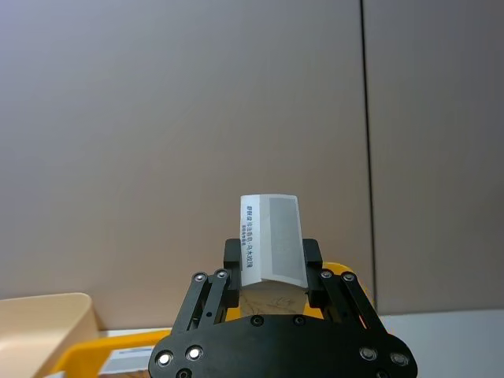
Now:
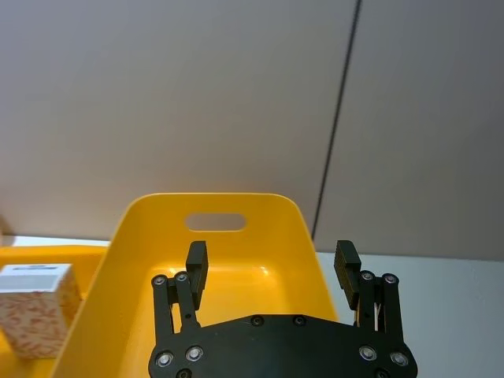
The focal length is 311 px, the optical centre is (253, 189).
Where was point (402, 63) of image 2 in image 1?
[416, 131]
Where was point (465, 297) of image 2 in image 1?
out of view
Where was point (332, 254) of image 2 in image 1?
[400, 315]
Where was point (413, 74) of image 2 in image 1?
[429, 137]
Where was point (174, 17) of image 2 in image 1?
[225, 133]
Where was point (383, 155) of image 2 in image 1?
[423, 210]
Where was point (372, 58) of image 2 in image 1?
[389, 132]
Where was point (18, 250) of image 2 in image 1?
[114, 339]
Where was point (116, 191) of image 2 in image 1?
[189, 278]
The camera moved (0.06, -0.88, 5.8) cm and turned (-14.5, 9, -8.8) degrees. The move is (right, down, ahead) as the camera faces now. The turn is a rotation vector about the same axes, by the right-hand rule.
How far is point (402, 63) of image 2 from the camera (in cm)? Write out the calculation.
Same point in image 1: (416, 131)
Lens distortion: small
With the camera's turn undone = (416, 131) rotated by (14.5, -9, 8.8) degrees = (380, 74)
Disparity in x = 380 - 402 = -22 px
Pixels from centre = 380 - 253 = 127 px
Depth = (focal length × move right - pixels from centre × move ahead) / disparity = (311 × 0.06 - 127 × 5.8) / (-22) = (18.66 - 736.6) / (-22) = -717.94 / (-22) = 32.6 cm
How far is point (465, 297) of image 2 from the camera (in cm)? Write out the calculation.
Same point in image 1: out of view, so can't triangulate
Depth by eye ≈ 41.7 cm
